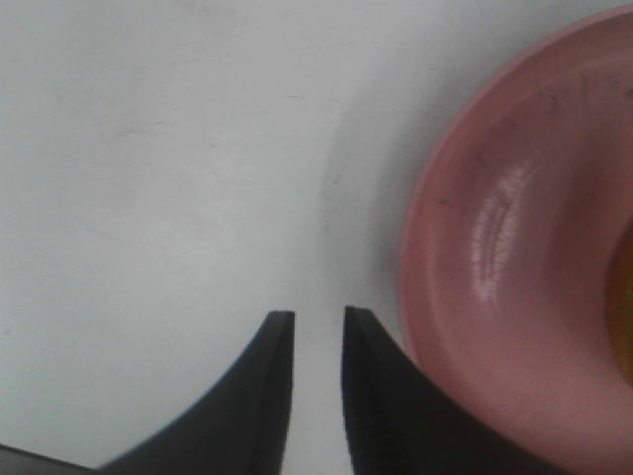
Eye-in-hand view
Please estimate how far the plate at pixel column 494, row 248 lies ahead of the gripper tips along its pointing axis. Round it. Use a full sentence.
Along where the gripper points, the separation between its tips and the plate at pixel column 494, row 248 is 10 centimetres.
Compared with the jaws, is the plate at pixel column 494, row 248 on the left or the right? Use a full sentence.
In this image, the plate at pixel column 494, row 248 sits on the gripper's right.
